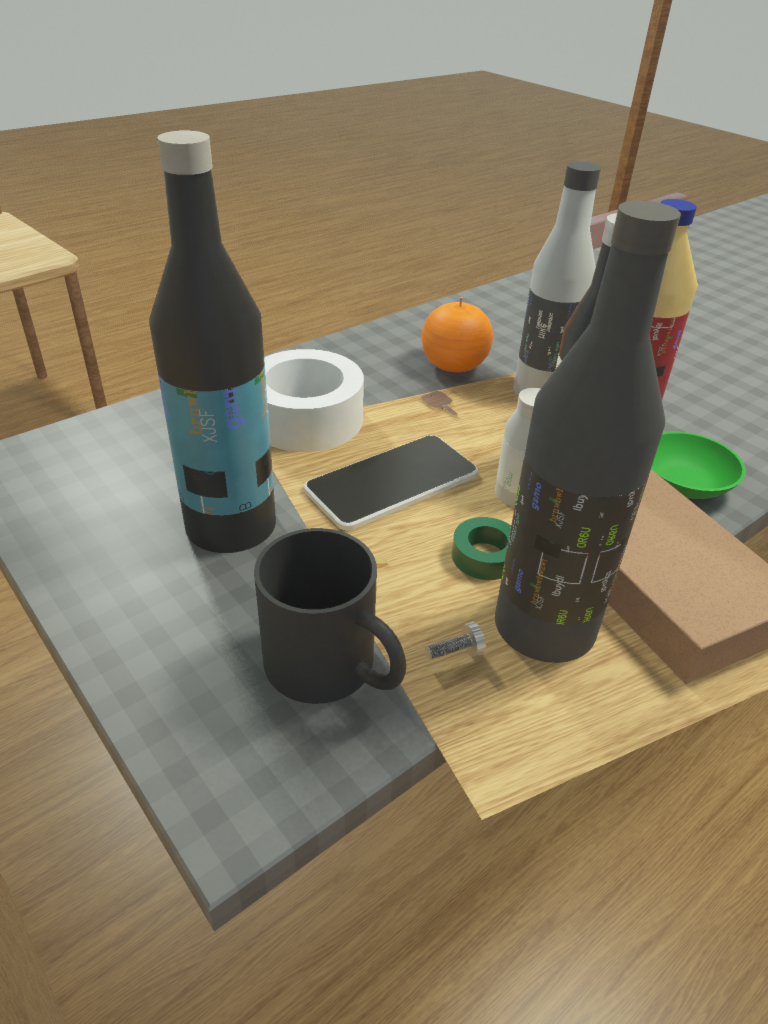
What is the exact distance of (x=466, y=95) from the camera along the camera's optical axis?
5286 mm

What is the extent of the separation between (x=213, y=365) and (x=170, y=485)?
0.203m

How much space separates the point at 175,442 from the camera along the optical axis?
0.560 m

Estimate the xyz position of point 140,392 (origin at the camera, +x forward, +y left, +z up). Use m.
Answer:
(2.142, 0.684, 0.335)

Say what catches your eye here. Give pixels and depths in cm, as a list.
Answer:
- bottle (589,454): 42.7 cm

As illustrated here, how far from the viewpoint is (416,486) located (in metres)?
0.678

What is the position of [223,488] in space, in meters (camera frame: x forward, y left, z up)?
(0.574, 0.121, 0.018)

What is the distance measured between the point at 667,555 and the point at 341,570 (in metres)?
0.248

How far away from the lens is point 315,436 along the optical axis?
718 mm

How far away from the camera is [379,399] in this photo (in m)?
0.806

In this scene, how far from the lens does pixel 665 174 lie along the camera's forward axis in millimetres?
3977

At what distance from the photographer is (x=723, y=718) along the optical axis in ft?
4.472

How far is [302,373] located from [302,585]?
0.312m

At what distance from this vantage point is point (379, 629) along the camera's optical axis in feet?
1.505

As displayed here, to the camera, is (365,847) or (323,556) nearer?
(323,556)

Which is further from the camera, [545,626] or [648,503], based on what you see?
[648,503]

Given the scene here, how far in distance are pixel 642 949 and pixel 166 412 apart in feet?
3.264

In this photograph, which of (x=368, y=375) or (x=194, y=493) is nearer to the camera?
(x=194, y=493)
